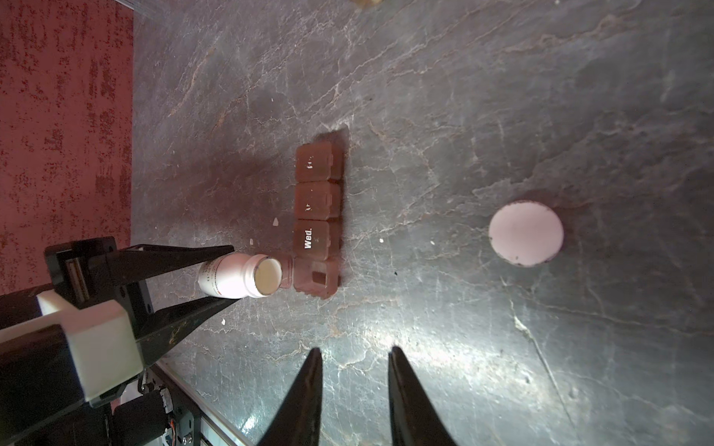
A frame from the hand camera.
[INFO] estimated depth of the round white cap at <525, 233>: 13.2 centimetres.
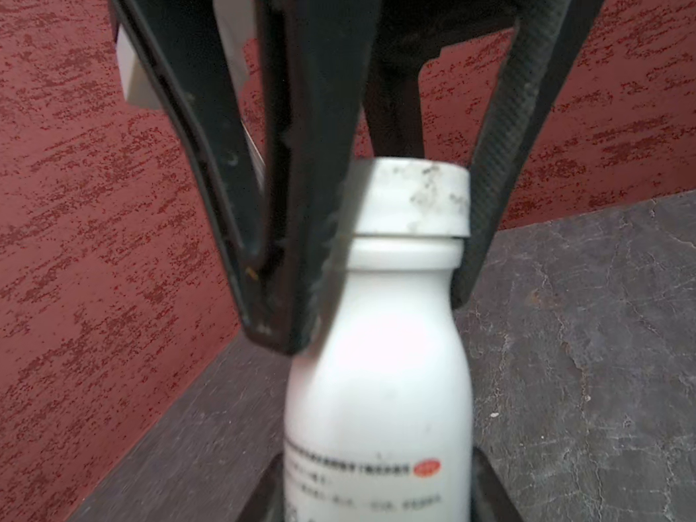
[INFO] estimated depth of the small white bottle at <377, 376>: 7.1 centimetres.
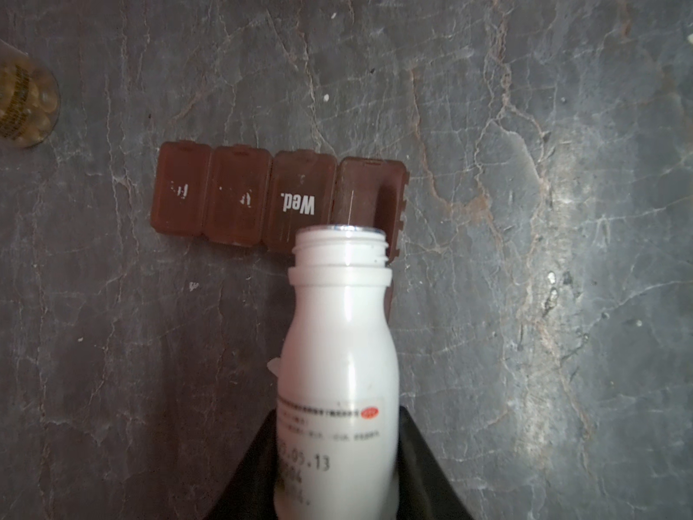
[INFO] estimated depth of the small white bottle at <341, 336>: 7.1 centimetres.
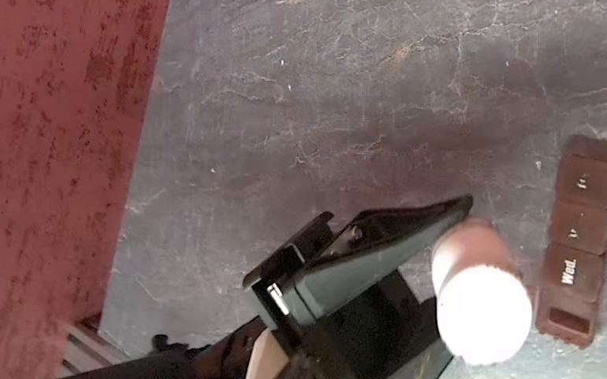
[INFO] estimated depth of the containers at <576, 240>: 32.7 centimetres.
